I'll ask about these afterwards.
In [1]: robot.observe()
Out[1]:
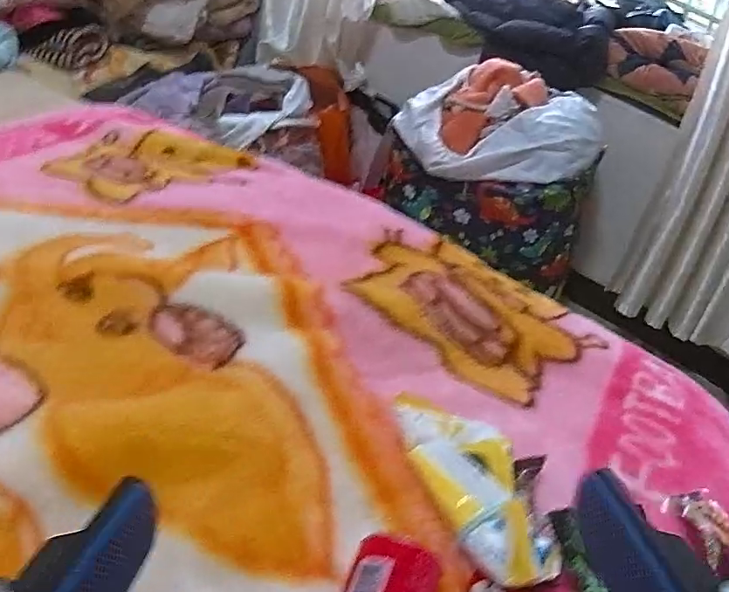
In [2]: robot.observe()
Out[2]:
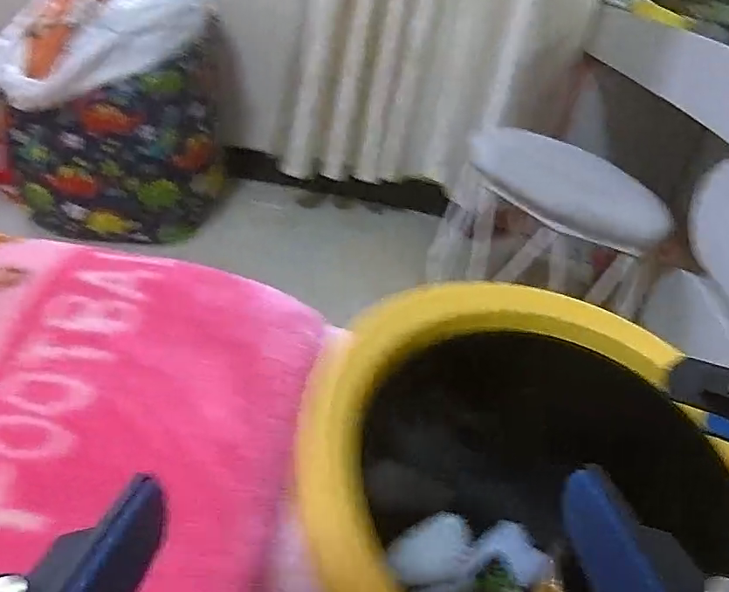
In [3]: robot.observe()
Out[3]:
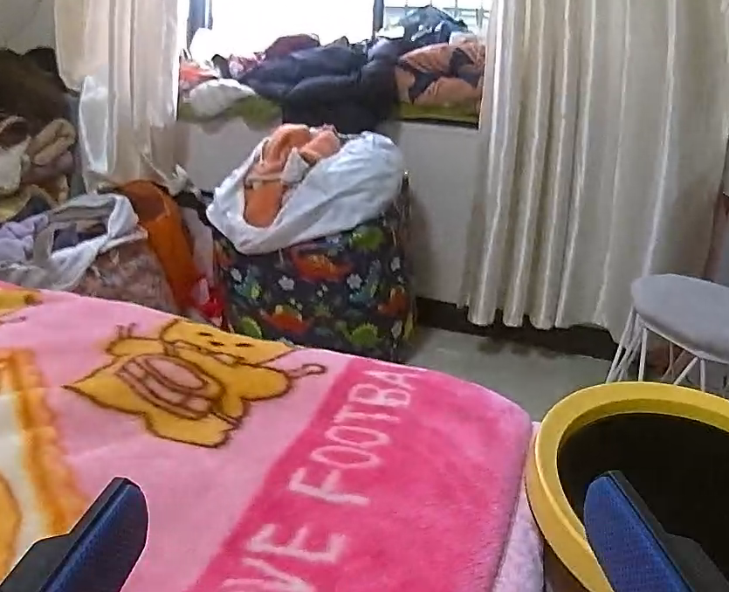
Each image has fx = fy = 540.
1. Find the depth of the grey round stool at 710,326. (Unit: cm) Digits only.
78.2
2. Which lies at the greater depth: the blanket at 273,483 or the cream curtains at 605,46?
cream curtains
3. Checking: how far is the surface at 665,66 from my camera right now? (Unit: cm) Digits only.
114.4
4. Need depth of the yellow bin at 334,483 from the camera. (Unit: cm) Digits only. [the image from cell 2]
18.3
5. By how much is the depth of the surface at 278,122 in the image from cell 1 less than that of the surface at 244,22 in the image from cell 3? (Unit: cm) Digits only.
99.5
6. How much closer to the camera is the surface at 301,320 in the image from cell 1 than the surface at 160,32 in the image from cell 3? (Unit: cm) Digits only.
121.0
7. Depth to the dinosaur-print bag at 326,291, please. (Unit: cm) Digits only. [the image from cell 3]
129.1
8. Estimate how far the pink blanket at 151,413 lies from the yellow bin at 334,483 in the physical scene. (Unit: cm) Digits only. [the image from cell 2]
9.5
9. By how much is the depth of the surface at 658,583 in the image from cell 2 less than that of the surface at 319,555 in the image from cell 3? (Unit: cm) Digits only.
20.7
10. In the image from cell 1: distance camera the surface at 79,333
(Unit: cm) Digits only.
28.9
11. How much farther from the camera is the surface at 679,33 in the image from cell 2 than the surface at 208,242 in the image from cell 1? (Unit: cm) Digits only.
35.1
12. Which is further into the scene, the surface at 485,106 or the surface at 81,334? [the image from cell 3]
surface at 485,106
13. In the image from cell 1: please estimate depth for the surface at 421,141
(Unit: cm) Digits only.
118.7
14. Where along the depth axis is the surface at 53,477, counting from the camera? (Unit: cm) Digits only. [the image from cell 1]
19.5
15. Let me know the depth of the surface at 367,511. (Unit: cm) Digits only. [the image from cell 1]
22.9
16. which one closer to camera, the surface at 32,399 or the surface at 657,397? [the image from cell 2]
surface at 32,399
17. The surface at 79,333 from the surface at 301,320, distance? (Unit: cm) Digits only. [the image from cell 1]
14.2
